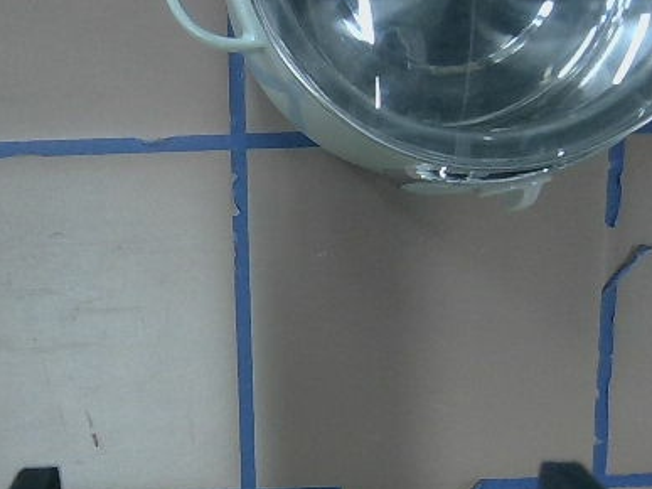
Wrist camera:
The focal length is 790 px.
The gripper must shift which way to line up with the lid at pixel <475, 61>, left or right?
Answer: Right for the lid at pixel <475, 61>.
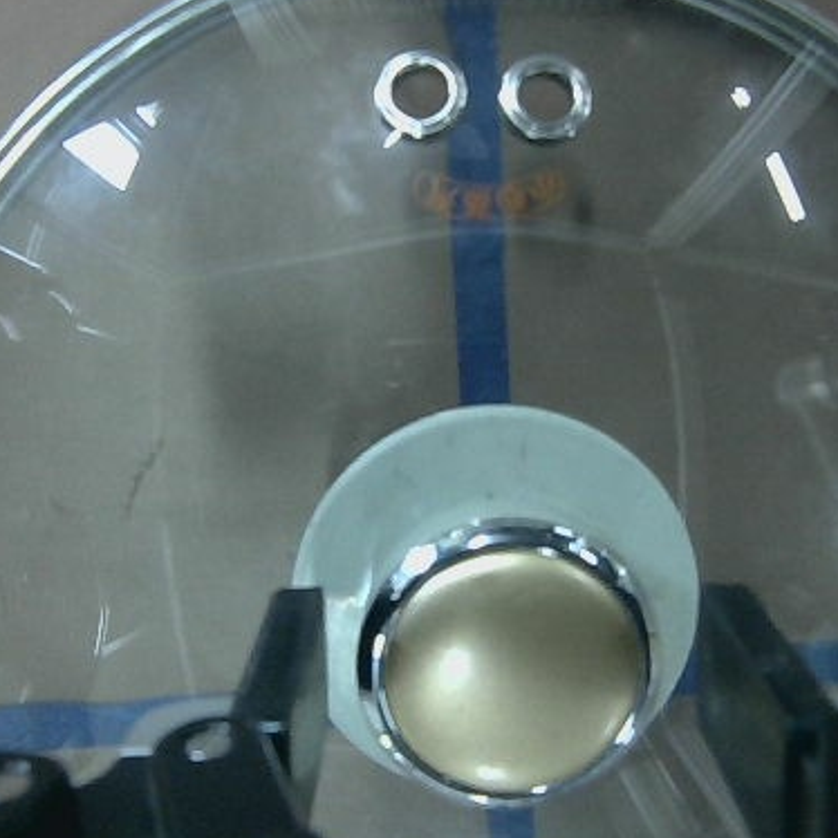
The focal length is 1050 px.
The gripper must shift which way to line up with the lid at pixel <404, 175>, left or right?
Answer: Left for the lid at pixel <404, 175>.
